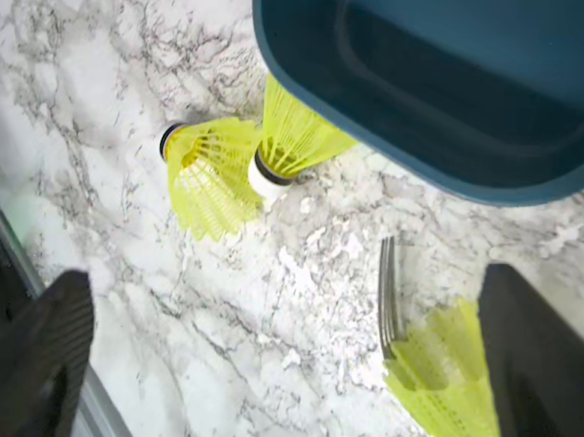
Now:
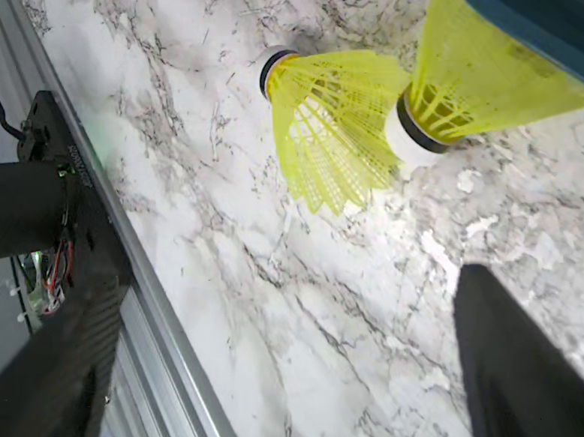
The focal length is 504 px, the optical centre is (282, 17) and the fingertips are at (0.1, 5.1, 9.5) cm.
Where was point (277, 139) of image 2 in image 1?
[171, 193]
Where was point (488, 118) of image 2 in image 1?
[304, 155]
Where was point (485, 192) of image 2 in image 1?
[317, 211]
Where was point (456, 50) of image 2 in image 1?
[280, 112]
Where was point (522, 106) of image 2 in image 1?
[321, 147]
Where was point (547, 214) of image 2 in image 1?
[353, 219]
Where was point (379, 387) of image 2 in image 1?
[254, 377]
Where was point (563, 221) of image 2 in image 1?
[361, 223]
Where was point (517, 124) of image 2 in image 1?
[328, 160]
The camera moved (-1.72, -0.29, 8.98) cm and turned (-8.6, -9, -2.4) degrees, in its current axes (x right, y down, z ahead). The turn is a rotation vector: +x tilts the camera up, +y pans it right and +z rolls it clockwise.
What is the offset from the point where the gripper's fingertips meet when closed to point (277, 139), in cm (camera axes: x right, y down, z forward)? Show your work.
Match in image 1: (171, 193)
Lens distortion: small, but non-square pixels can throw off triangulation
Depth ≈ 22.0 cm
Right of the camera ≈ -0.2 cm
Down from the camera ≈ 5.0 cm
From the fingertips = (right, down, depth) − fingertips = (-0.2, 5.0, 22.0) − (0.1, 5.1, 9.5) = (-0.3, -0.1, 12.5) cm
Between the fingers? no
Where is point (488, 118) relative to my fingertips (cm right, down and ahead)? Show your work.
Match in image 1: (304, 155)
Lens distortion: small
Corrected for the turn = (304, 155) rotated by (8.6, 9, 2.4) degrees = (379, 80)
Shift in x = 379 − 488 = -109 px
Pixels from centre = 379 − 282 = 97 px
Depth = (focal length × move right − pixels from centre × move ahead) ÷ shift = (504 × (-1.72) − 97 × 8.98) ÷ (-109) = (-866.88 − 871.06) ÷ (-109) = -1737.94 ÷ (-109) = 15.9 cm
Right of the camera ≈ 6.6 cm
Down from the camera ≈ 3.0 cm
From the fingertips = (right, down, depth) − fingertips = (6.6, 3.0, 15.9) − (0.1, 5.1, 9.5) = (6.5, -2.1, 6.4) cm
Between the fingers? no
